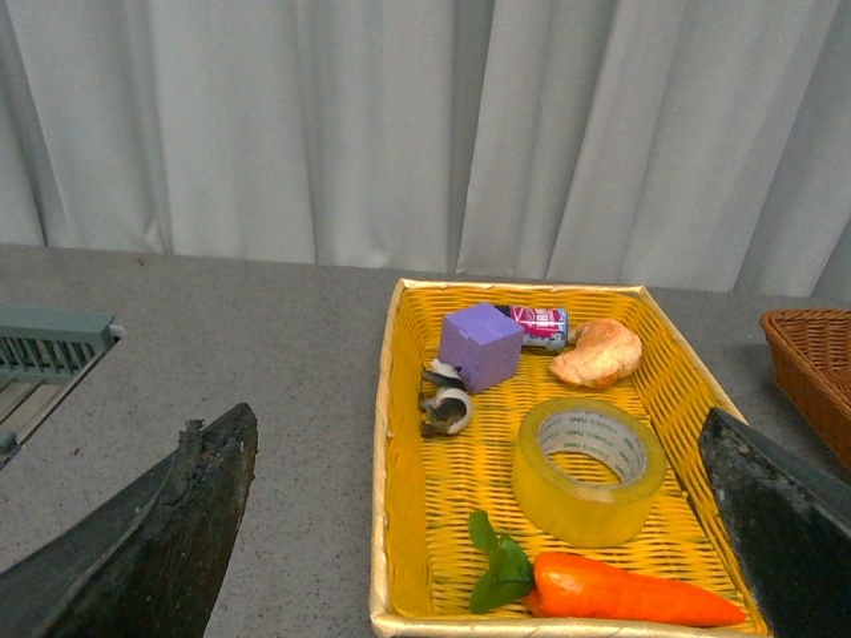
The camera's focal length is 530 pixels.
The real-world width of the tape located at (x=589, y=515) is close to 100 mm.
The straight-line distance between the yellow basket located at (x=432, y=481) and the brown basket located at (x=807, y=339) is 466 mm.
